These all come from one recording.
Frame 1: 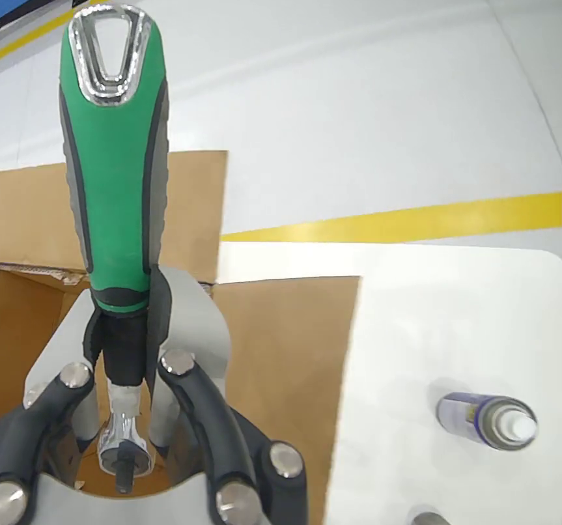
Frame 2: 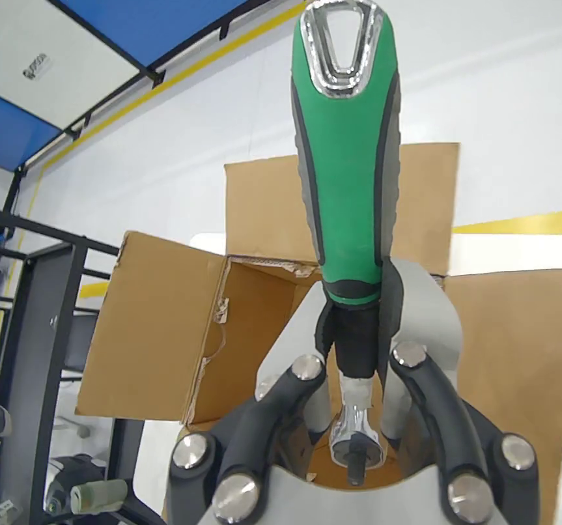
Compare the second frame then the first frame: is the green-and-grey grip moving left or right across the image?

Left

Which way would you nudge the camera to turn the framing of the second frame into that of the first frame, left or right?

Right

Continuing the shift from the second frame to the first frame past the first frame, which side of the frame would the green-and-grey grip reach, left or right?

Left

